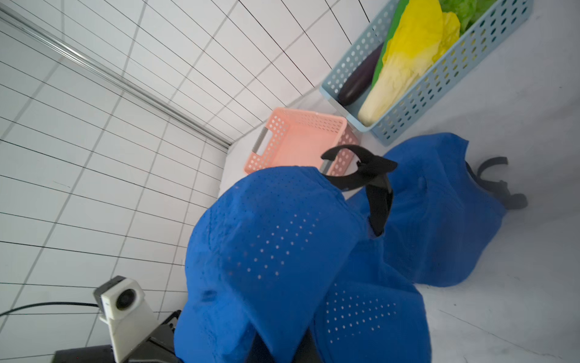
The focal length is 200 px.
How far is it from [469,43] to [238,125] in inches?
29.82

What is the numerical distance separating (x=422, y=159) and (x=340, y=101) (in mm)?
291

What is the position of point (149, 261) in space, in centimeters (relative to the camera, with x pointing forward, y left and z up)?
(67.3, 47.8, -25.4)

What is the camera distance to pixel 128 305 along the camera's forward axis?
240 millimetres

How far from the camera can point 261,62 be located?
0.63 meters

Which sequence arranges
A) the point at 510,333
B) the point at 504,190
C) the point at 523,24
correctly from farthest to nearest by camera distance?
1. the point at 523,24
2. the point at 504,190
3. the point at 510,333

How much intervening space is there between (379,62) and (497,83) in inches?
7.76

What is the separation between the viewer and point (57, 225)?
533 millimetres

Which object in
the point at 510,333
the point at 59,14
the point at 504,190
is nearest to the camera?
the point at 510,333

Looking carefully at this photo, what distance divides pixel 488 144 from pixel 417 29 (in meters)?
0.20

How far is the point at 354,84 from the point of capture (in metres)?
0.48

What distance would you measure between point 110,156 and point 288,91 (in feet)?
2.09

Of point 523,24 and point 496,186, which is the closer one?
point 496,186

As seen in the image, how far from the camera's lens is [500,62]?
1.104ft

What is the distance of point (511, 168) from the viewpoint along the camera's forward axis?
287 mm

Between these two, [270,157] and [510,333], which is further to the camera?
[270,157]

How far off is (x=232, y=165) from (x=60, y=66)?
2.014ft

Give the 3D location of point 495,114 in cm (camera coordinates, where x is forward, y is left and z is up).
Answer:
(31.8, -30.6, 9.3)

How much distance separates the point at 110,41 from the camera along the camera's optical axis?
1.994ft

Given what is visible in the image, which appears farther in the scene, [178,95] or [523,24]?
[178,95]

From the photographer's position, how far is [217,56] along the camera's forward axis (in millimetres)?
625

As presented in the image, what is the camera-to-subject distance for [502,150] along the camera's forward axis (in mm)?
299

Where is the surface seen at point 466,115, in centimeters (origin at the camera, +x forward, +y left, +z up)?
(34.3, -28.6, 10.0)
